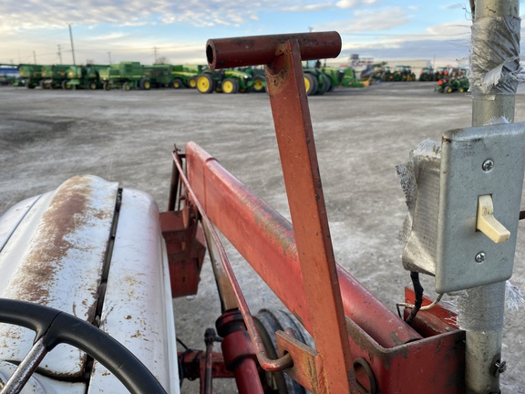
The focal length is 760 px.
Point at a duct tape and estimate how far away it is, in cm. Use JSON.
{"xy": [420, 207], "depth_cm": 58.1}
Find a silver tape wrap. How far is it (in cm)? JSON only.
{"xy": [495, 57], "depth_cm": 57.6}
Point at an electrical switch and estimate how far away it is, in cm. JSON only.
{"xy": [490, 221], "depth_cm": 54.5}
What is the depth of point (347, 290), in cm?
78.7
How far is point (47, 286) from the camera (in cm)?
85.4
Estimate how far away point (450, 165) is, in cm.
53.5
